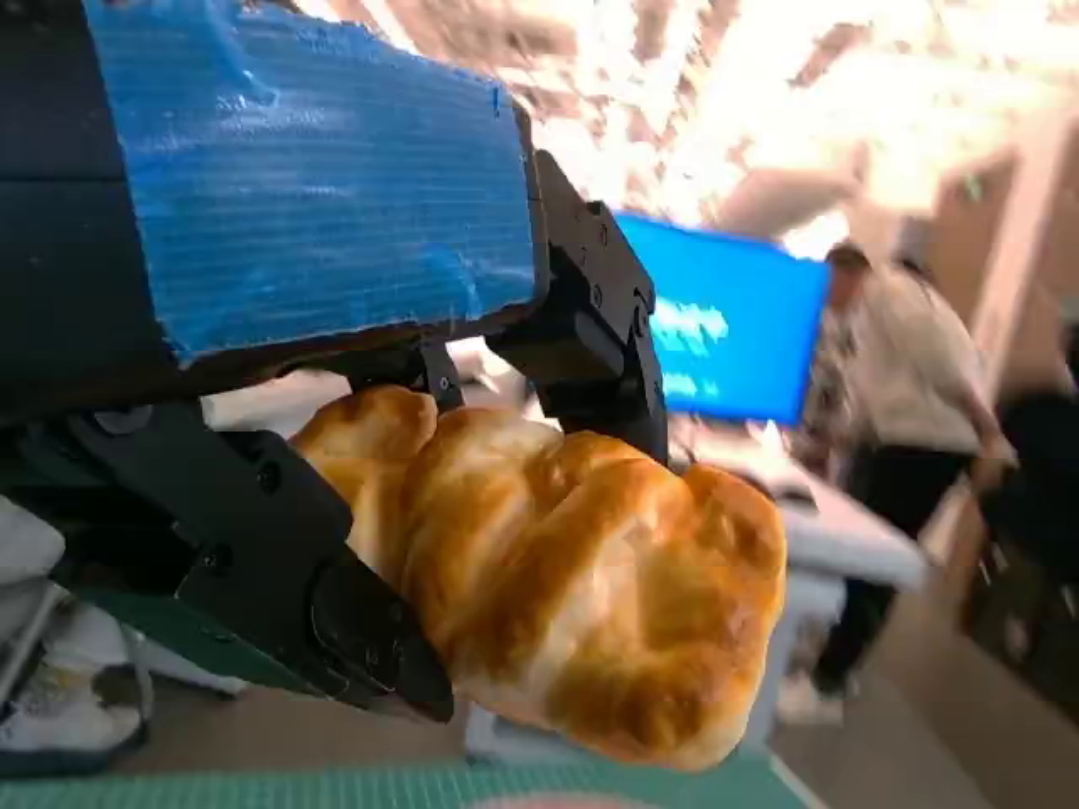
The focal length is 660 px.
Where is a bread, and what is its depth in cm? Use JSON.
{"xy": [594, 590], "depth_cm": 9.7}
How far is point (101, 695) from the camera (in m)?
1.296
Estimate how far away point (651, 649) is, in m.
0.097
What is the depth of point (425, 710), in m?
0.100
